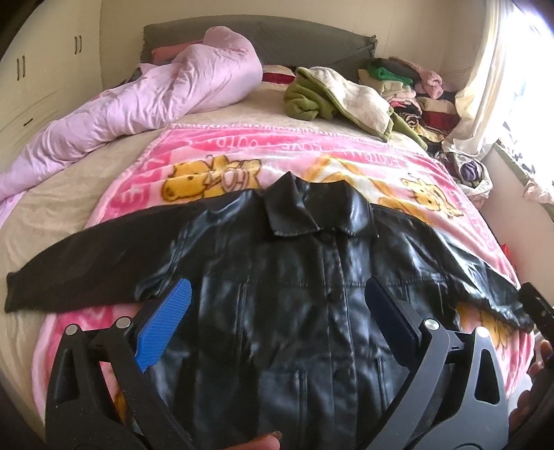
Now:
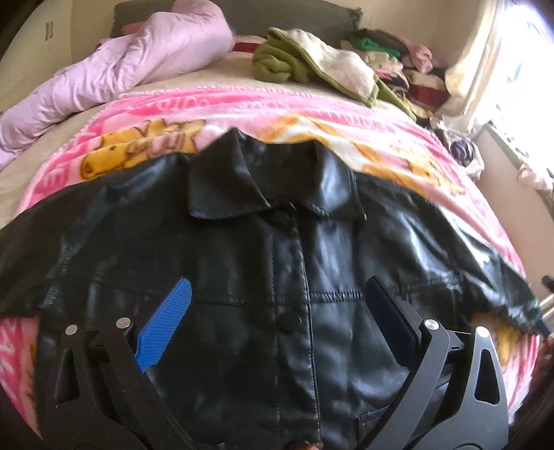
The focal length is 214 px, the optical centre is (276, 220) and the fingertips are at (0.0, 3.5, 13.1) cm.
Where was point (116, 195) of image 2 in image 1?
[214, 217]
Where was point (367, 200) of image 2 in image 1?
[380, 224]
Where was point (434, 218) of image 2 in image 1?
[428, 236]
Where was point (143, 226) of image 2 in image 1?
[237, 239]
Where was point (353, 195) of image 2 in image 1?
[371, 221]
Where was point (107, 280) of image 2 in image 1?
[216, 273]
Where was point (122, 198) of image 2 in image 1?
[219, 219]
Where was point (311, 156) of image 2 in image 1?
[343, 194]
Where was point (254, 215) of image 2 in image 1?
[310, 234]
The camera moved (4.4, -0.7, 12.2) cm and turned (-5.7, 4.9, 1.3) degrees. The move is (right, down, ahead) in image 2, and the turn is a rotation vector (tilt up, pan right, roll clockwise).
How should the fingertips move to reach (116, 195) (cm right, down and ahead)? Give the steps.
Match in image 1: (214, 217)
Lens distortion: too large to triangulate
Estimated depth ≈ 17.0 cm
Right of the camera ≈ -16.1 cm
Down from the camera ≈ -2.6 cm
From the fingertips = (right, down, depth) - fingertips = (-16.1, -2.6, 17.0) - (0.0, 3.5, 13.1) = (-16.1, -6.1, 3.9) cm
Between the fingers? no
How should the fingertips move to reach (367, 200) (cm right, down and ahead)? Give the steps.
Match in image 1: (380, 224)
Lens distortion: small
Without the rotation = (380, 224) rotated by (5.7, -4.9, -1.3) degrees = (358, 201)
Disparity in x = 358 - 367 = -9 px, too small to triangulate
Estimated depth ≈ 24.3 cm
Right of the camera ≈ 11.1 cm
Down from the camera ≈ -2.5 cm
From the fingertips = (right, down, depth) - fingertips = (11.1, -2.5, 24.3) - (0.0, 3.5, 13.1) = (11.1, -6.0, 11.2) cm
Between the fingers? no
